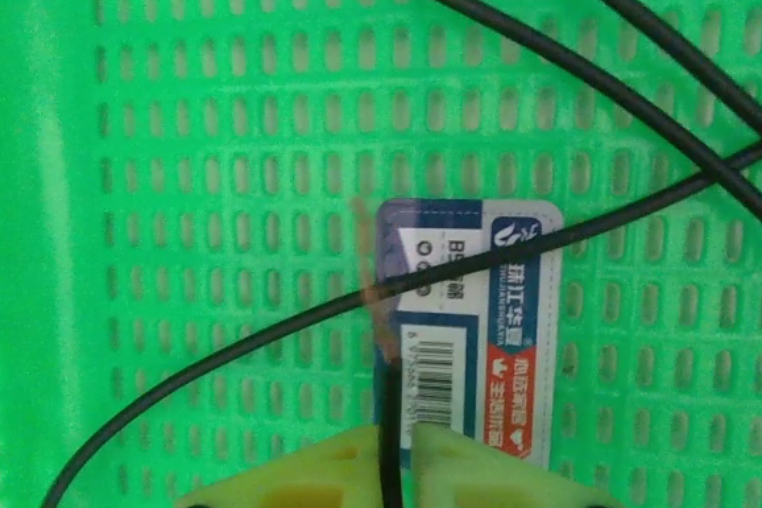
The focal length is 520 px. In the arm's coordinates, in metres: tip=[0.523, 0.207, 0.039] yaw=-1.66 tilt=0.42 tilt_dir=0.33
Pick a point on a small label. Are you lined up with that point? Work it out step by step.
Small label: pixel (477, 331)
Spot straight below the gripper: (407, 428)
Gap right in the image ≈ 0.013 m
Gap up in the image ≈ 0.020 m
Image right, in the arm's axes = (cos(yaw), sin(yaw)) = (cos(-1.66), sin(-1.66)) = (-0.089, -0.996)
Image up, in the arm's axes = (-sin(yaw), cos(yaw)) = (0.996, -0.089)
Move = gap right × image right + gap up × image up = 0.013 × (-0.089, -0.996) + 0.020 × (0.996, -0.089) = (0.019, -0.015) m
New position = tip + move = (0.523, 0.207) + (0.019, -0.015) = (0.542, 0.192) m
Distance to move = √(0.019² + (-0.015)²) = 0.024 m
Lined up (within 0.02 m)? 0.024 ≥ 0.02, so no
